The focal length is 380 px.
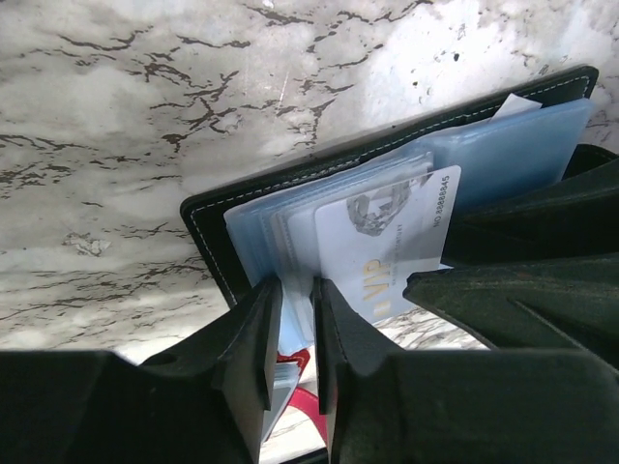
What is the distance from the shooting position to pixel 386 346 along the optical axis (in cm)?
8.0

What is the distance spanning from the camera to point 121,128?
94mm

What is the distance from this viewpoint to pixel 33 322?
123mm

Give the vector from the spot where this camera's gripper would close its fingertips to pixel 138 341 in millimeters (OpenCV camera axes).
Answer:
(-63, 23, 1)

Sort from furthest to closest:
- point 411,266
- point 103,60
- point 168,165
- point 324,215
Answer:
point 411,266, point 324,215, point 168,165, point 103,60

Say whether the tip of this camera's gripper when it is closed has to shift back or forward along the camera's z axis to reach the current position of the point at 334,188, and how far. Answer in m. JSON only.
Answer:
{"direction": "back", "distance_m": 0.027}

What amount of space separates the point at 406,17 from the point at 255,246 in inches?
3.21

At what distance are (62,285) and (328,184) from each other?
0.090 meters

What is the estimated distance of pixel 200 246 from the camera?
0.414 feet

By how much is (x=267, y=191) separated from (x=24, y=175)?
0.207ft

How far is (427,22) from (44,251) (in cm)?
12.8

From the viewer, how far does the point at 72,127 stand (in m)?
0.089

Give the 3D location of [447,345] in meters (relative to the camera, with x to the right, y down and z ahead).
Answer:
(0.104, 0.084, 0.291)

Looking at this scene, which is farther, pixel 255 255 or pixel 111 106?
pixel 255 255

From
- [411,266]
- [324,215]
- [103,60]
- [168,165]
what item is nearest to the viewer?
[103,60]

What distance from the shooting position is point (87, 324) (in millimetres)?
133

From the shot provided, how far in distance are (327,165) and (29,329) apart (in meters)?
0.113

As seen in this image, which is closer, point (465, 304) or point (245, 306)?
point (245, 306)

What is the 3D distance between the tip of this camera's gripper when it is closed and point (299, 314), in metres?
0.019

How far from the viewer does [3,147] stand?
0.087 m

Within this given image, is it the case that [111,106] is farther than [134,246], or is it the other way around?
[134,246]

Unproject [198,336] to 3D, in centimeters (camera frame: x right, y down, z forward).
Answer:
(-2.6, 2.3, 8.6)

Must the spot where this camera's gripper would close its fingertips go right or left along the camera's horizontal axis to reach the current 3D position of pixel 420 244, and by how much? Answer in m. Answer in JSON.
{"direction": "right", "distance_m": 0.051}

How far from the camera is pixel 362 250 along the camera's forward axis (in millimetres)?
145

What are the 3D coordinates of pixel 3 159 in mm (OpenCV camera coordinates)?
(-73, -18, 88)

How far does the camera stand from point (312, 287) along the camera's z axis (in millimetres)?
143

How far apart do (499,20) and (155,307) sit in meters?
0.151
